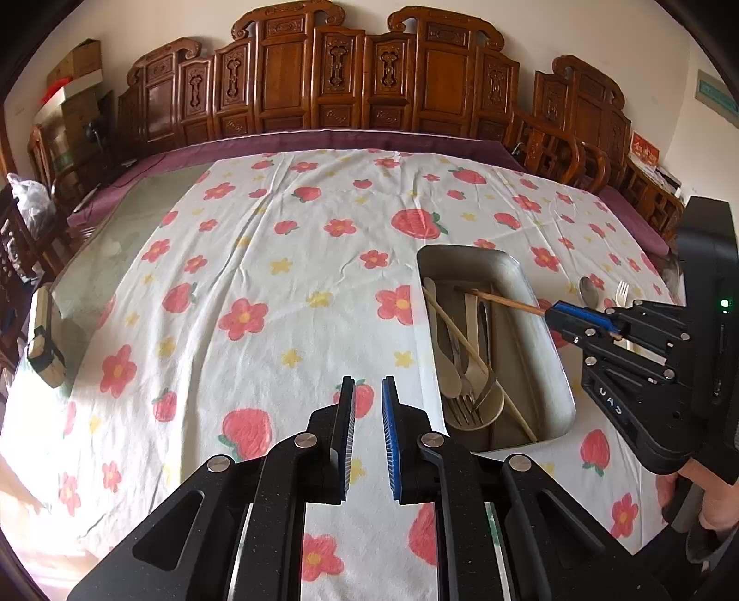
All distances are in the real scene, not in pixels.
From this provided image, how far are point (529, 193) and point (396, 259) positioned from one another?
41.5 centimetres

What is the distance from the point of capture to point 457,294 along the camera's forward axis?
317 mm

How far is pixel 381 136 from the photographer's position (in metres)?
0.96

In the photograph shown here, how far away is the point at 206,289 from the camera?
1.012 feet

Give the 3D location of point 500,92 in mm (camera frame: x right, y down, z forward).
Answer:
(591, -998, 883)

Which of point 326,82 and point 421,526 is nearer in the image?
point 421,526

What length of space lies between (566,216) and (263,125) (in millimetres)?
1241

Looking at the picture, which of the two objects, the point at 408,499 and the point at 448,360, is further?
the point at 448,360

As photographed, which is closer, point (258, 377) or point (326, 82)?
point (258, 377)

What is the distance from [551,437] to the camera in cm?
19.8

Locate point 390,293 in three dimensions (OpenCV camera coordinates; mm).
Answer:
(24, -24, 315)

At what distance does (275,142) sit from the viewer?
912 millimetres

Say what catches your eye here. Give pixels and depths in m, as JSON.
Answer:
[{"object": "metal tray", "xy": [551, 364], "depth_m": 0.217}, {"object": "held chopstick", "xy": [504, 301], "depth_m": 0.264}]

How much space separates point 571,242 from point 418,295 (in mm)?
389

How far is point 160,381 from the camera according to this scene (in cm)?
23.2

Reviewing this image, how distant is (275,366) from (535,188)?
658mm

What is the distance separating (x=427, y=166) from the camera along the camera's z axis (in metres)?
0.54

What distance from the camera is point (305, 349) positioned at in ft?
0.88
